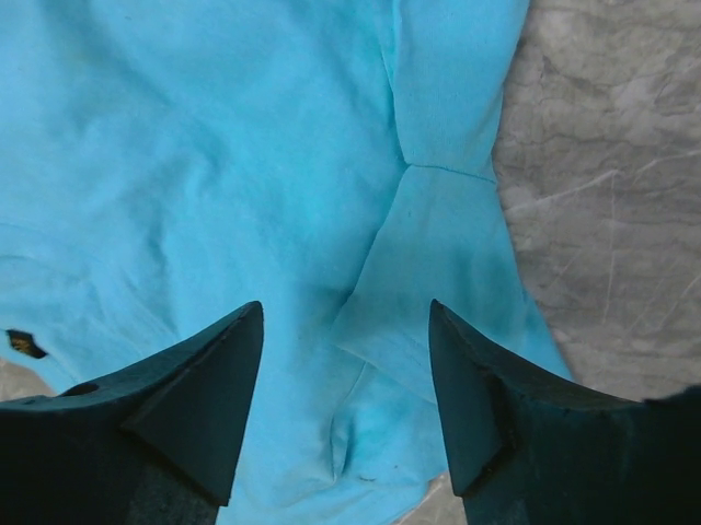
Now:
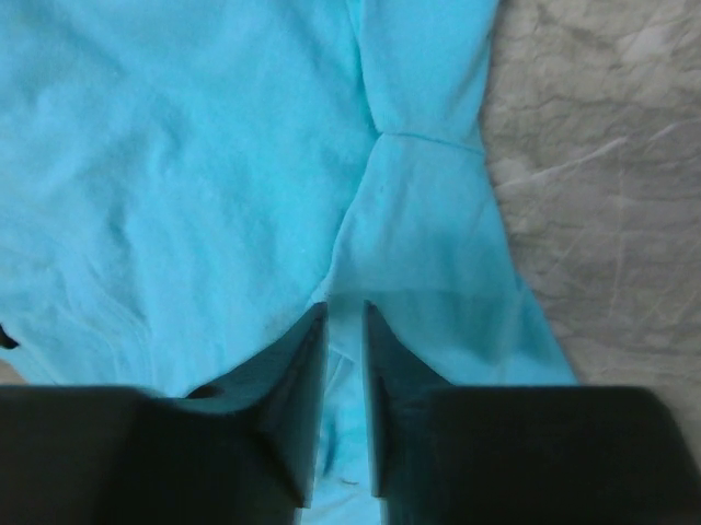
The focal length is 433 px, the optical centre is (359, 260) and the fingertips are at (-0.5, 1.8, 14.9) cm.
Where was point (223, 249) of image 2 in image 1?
[258, 266]
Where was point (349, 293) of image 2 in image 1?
[376, 305]
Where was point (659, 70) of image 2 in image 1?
[645, 114]
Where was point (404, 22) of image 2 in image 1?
[432, 70]
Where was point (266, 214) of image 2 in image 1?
[299, 235]
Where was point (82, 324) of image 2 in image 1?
[114, 334]
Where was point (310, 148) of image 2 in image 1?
[344, 176]
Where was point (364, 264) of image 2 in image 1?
[390, 279]
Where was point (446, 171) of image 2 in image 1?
[464, 197]
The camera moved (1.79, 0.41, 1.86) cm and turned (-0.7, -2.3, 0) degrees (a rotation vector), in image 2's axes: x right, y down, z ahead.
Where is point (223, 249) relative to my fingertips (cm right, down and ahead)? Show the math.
Same point in image 1: (258, 266)
Lens distortion: small
Without the rotation = (258, 266) rotated by (0.7, 2.3, 0) degrees = (276, 261)
Disparity in x = 276 − 223 = 53 px
Pixels from centre = 276 − 359 = -83 px
Depth = (focal length × move right − pixels from centre × move ahead) / disparity = (433 × 1.79 − (-83) × 1.86) / 53 = (775.07 − (-154.38)) / 53 = 929.45 / 53 = 17.5 cm
Right of the camera = (x − centre x) × depth / focal length = (223 − 359) × 17.5 / 433 = -5.5 cm
Down from the camera = (y − centre y) × depth / focal length = (249 − 260) × 17.5 / 433 = -0.4 cm
Offset = (right, down, depth) − fingertips = (-5.5, -0.4, 17.5) − (-0.5, 1.8, 14.9) = (-5.0, -2.2, 2.6) cm
Is that point where the fingertips would close? no
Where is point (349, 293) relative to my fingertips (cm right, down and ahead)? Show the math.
Same point in image 1: (376, 305)
Lens distortion: small
Without the rotation = (376, 305) rotated by (0.7, 2.3, 0) degrees = (393, 300)
Disparity in x = 393 − 349 = 44 px
Pixels from centre = 393 − 359 = 34 px
Depth = (focal length × move right − pixels from centre × move ahead) / disparity = (433 × 1.79 − 34 × 1.86) / 44 = (775.07 − 63.24) / 44 = 711.83 / 44 = 16.2 cm
Right of the camera = (x − centre x) × depth / focal length = (349 − 359) × 16.2 / 433 = -0.4 cm
Down from the camera = (y − centre y) × depth / focal length = (293 − 260) × 16.2 / 433 = 1.2 cm
Offset = (right, down, depth) − fingertips = (-0.4, 1.2, 16.2) − (-0.5, 1.8, 14.9) = (0.1, -0.6, 1.3) cm
Is that point where the fingertips would close? maybe
